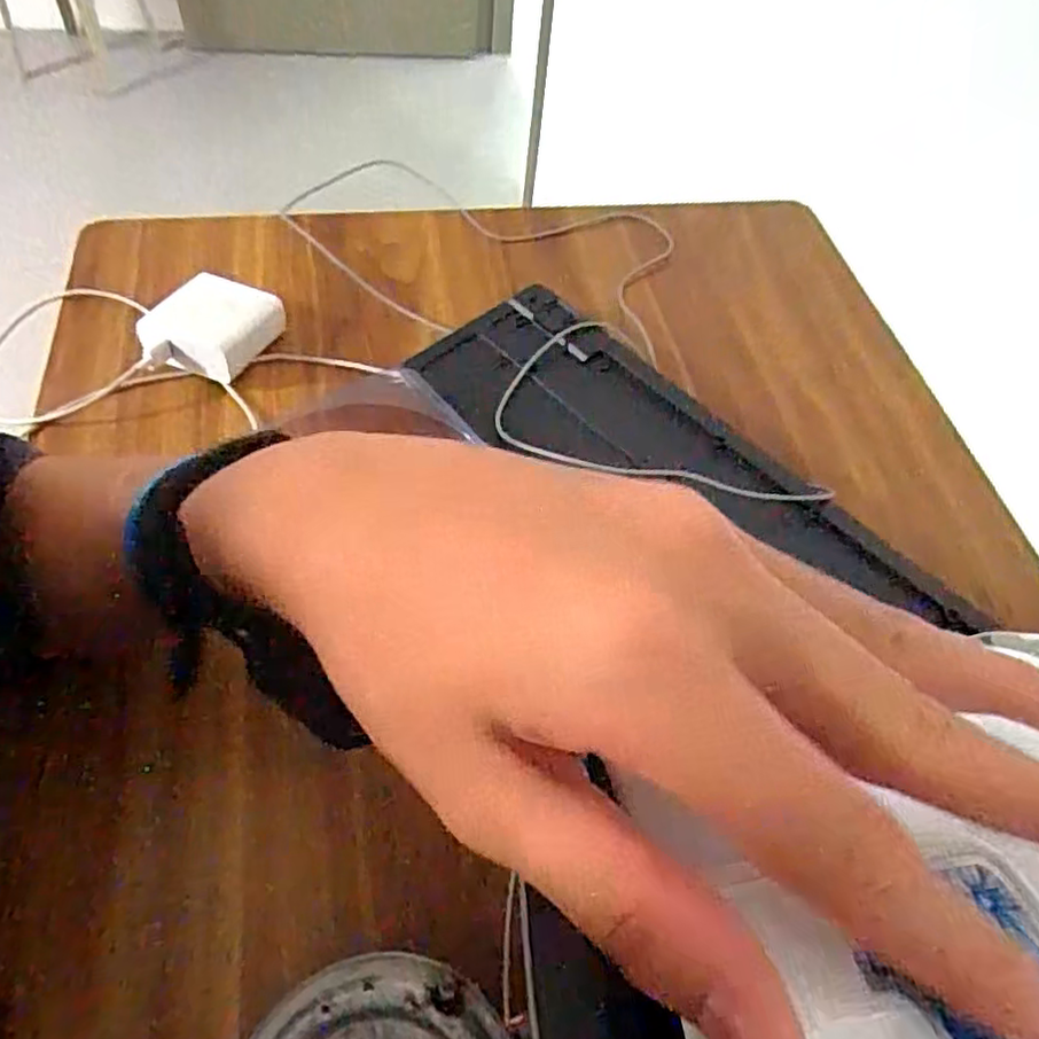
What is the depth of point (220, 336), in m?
0.467
